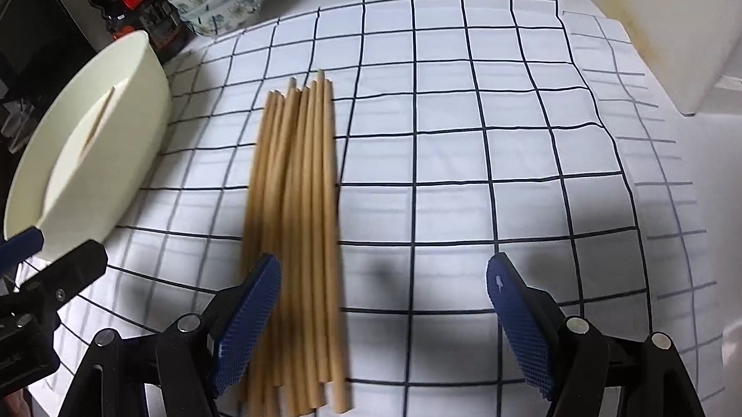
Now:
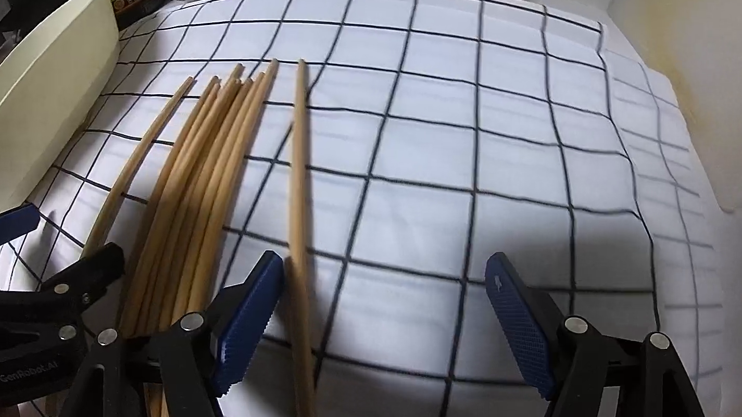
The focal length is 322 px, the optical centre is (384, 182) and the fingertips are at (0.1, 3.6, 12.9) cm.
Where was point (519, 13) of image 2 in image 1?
[491, 0]
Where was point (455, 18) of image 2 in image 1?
[445, 15]
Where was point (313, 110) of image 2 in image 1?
[362, 99]
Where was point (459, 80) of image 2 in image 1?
[457, 60]
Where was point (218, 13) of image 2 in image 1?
[256, 41]
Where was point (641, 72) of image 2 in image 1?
[595, 22]
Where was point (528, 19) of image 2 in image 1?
[498, 2]
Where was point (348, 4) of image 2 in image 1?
[363, 18]
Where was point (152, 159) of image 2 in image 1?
[241, 160]
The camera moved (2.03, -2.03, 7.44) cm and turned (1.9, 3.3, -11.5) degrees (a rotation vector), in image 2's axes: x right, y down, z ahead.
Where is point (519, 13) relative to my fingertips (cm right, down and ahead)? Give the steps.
In image 1: (491, 0)
Lens distortion: too large to triangulate
Depth ≈ 19.0 cm
Right of the camera ≈ 9.6 cm
Down from the camera ≈ -12.0 cm
Offset = (right, down, depth) − fingertips = (9.6, -12.0, 19.0) − (0.1, 3.6, 12.9) = (9.5, -15.6, 6.1) cm
Is that point where the fingertips would close? no
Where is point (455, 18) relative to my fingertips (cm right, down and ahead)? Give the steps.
In image 1: (445, 15)
Lens distortion: too large to triangulate
Depth ≈ 19.7 cm
Right of the camera ≈ 4.9 cm
Down from the camera ≈ -11.3 cm
Offset = (right, down, depth) − fingertips = (4.9, -11.3, 19.7) − (0.1, 3.6, 12.9) = (4.8, -14.9, 6.8) cm
Is that point where the fingertips would close? no
